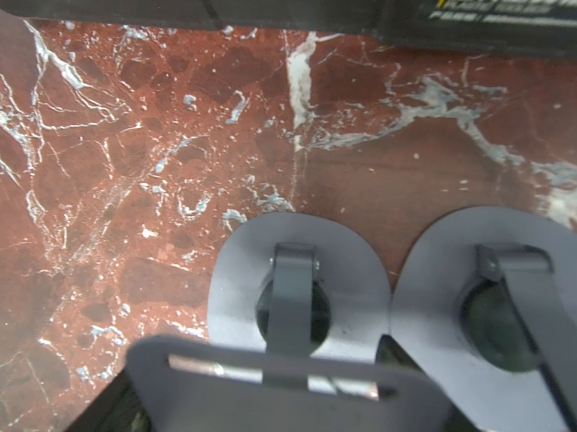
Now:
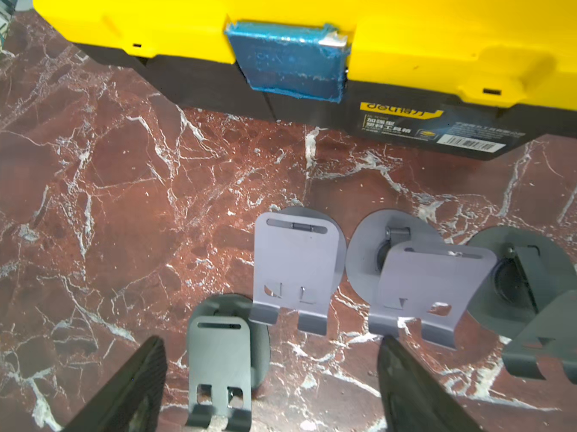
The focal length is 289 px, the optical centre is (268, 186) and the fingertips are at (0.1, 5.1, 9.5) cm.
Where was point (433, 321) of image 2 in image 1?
out of view
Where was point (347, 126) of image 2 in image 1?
[387, 18]
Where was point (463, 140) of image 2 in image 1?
out of view
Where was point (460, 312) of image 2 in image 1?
out of view
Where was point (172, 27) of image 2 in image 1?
out of view
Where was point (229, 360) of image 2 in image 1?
out of view
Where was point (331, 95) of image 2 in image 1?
out of view
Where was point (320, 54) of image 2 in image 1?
out of view
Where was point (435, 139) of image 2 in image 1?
out of view
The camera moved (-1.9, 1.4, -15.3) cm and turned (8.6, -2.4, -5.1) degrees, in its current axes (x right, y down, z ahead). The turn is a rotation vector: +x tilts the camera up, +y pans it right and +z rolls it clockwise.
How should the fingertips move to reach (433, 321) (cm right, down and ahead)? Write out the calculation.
In image 1: out of view, so can't triangulate
Depth ~ 20.7 cm
Right of the camera ~ 11.9 cm
Down from the camera ~ 9.1 cm
From the fingertips = (right, down, depth) - fingertips = (11.9, 9.1, 20.7) - (0.1, 5.1, 9.5) = (11.8, 4.0, 11.2) cm
If I closed now, would that point be between the fingertips? no
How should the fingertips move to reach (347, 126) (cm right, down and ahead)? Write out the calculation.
In image 1: (387, 18)
Lens distortion: small
Corrected for the turn = (387, 18) rotated by (-8.6, 2.4, 5.1) degrees = (405, 80)
Shift in x = 405 - 347 = 58 px
Pixels from centre = 405 - 268 = 137 px
Depth = (focal length * move right - pixels from centre * move ahead) / shift = (289 * (-1.9) - 137 * (-15.3)) / 58 = (-549.1 - (-2096.1)) / 58 = 1547 / 58 = 26.7 cm
Right of the camera ~ 7.3 cm
Down from the camera ~ -5.1 cm
From the fingertips = (right, down, depth) - fingertips = (7.3, -5.1, 26.7) - (0.1, 5.1, 9.5) = (7.2, -10.2, 17.2) cm
If I closed now, would that point be between the fingertips? no
